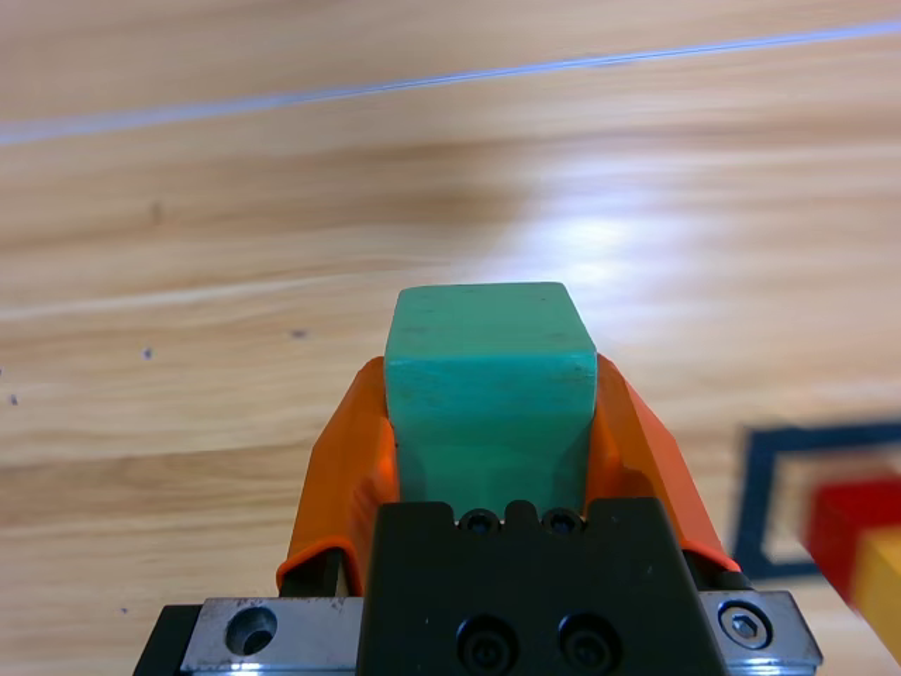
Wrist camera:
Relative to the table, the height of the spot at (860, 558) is 3.4 cm.
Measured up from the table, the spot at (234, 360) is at 0.0 cm.
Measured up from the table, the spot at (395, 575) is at 15.6 cm.
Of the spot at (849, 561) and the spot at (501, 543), the spot at (501, 543) is higher.
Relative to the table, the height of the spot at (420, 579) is 15.7 cm.
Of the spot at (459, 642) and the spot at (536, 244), the spot at (536, 244) is lower.
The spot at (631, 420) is 11.4 cm above the table.
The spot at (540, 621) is 16.3 cm above the table.
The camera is 20.7 cm above the table.
